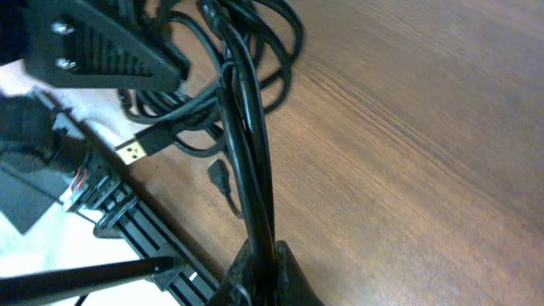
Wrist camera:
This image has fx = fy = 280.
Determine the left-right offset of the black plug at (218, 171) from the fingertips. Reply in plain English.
About 82 mm left, I think.

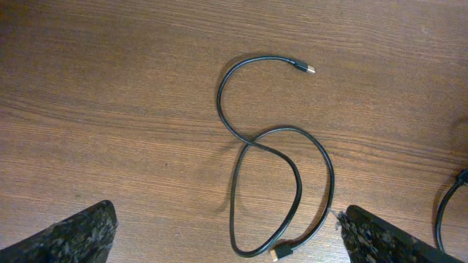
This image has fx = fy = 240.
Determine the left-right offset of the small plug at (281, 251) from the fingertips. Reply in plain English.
About 61 mm right, I think.

